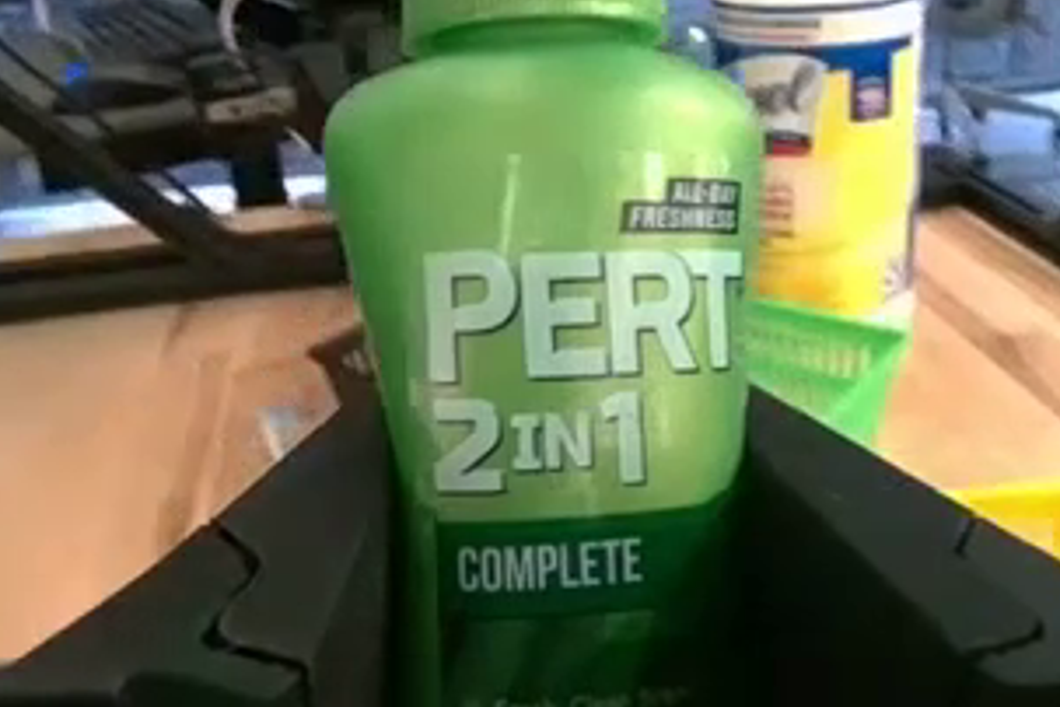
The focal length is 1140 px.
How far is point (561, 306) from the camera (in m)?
0.080
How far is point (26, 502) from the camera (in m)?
0.553
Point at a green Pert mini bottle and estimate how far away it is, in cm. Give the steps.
Position in the image: (550, 152)
Edge pixels: (372, 343), (732, 343)
Apparent size = 732 - 372 = 360 px
Real size ≈ 2.7 cm
Depth = focal length · real size / apparent size = 1140 · 2.7 / 360 = 8.6 cm
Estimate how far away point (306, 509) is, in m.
0.076
